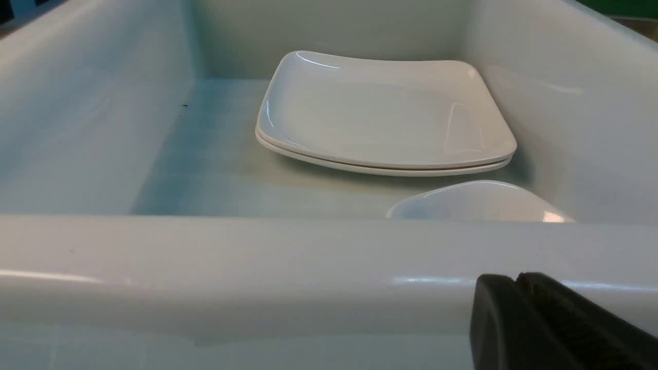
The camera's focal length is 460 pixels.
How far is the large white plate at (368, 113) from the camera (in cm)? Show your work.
True size: about 23.6 cm
Edges: (262, 104), (503, 119)
Size in the image = sqrt((503 - 262)^2 + (119 - 104)^2) = 241 px
Distance from the camera = focal length * true size / size in the image = 460 * 23.6 / 241 = 45.0 cm
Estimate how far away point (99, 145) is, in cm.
32.9
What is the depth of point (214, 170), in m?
0.42
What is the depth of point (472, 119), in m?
0.47
